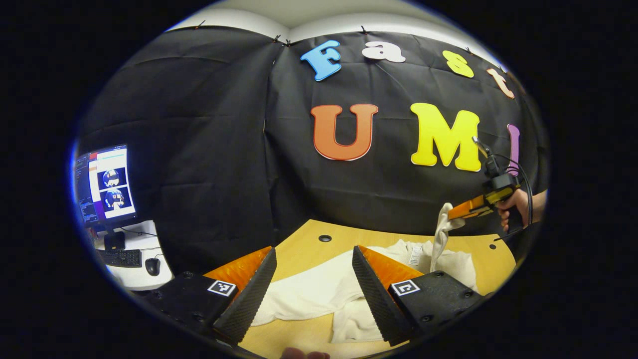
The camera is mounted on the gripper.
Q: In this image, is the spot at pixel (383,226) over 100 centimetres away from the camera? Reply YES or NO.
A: NO
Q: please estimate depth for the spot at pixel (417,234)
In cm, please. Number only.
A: 57.8
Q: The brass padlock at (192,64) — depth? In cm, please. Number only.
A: no brass padlock in this image
